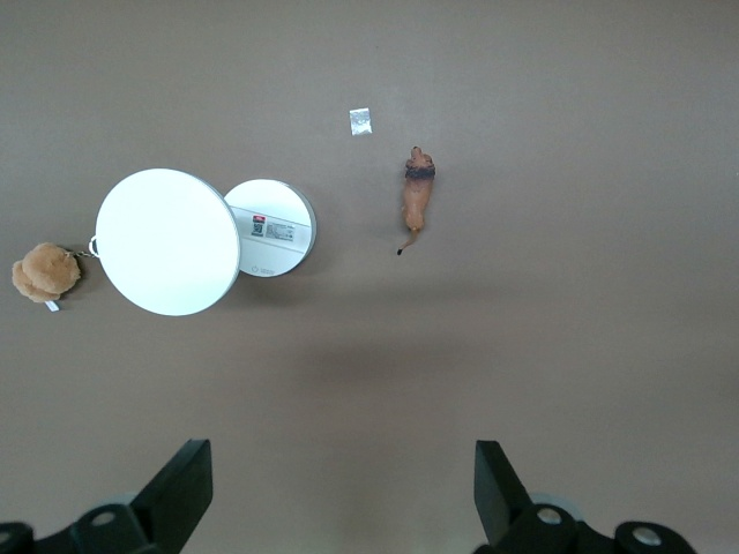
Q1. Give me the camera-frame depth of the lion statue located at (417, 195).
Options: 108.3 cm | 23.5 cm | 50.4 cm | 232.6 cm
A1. 50.4 cm

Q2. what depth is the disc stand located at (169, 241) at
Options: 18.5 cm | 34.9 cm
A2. 34.9 cm

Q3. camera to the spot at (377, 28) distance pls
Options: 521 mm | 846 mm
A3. 521 mm

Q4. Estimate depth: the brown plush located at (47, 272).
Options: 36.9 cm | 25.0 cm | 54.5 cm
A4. 54.5 cm

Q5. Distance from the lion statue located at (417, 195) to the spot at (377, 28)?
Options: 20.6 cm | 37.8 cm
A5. 20.6 cm

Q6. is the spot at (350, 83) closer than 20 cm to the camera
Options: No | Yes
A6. No

